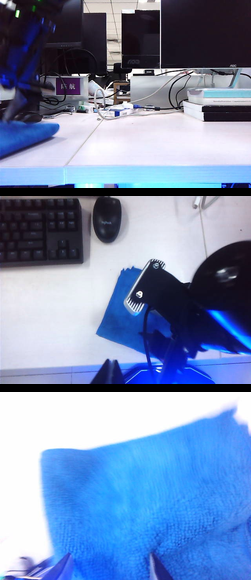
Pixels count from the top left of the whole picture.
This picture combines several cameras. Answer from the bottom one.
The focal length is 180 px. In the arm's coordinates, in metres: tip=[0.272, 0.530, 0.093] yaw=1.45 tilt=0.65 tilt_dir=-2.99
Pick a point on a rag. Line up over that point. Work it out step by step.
Rag: pixel (148, 505)
Spot straight below the gripper: (118, 547)
Error right in the image ~ 0.017 m
Error up in the image ~ 0.025 m
Image right, in the arm's axes = (cos(yaw), sin(yaw)) = (cos(1.45), sin(1.45)) = (0.121, 0.993)
Image up, in the arm's axes = (-sin(yaw), cos(yaw)) = (-0.993, 0.121)
Move = error right * image right + error up * image up = 0.017 * (0.121, 0.993) + 0.025 * (-0.993, 0.121) = (-0.023, 0.020) m
New position = tip + move = (0.272, 0.530) + (-0.023, 0.020) = (0.249, 0.550) m
Distance to move = sqrt((-0.023)**2 + 0.020**2) = 0.030 m
Lined up to begin with (within 0.02 m)? 0.030 >= 0.02, so no
